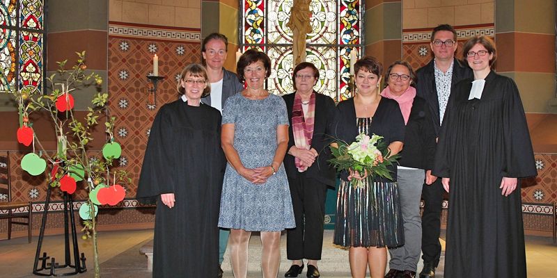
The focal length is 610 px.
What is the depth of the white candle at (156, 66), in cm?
726.2
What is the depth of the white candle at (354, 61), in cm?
613.9
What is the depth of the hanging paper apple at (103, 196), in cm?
329.7
